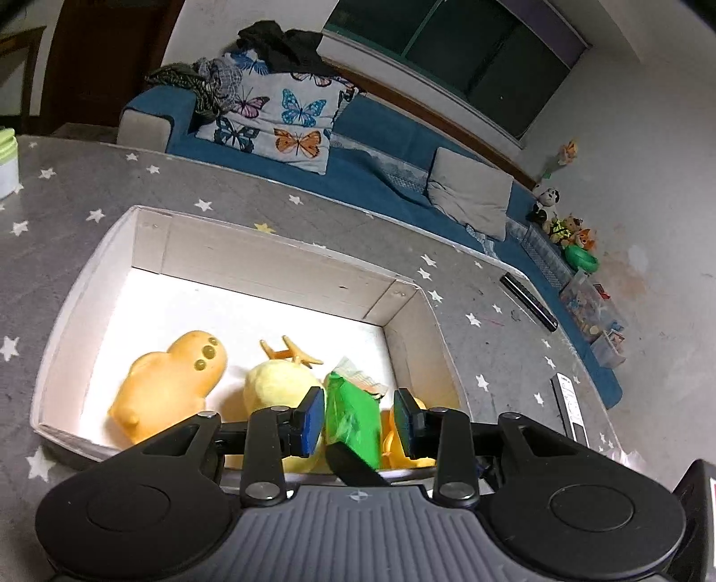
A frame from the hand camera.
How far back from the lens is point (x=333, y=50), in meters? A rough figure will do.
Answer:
Estimated at 1.69 m.
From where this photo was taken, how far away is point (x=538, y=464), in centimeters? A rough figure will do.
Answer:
About 6 cm.
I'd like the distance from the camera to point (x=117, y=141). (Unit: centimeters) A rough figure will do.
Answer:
Looks like 78 cm.
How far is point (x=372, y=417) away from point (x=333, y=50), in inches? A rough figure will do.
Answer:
Looks like 93 in.
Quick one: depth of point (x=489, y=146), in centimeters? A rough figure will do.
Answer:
Approximately 232 cm.
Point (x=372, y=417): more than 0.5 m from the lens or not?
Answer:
Nope
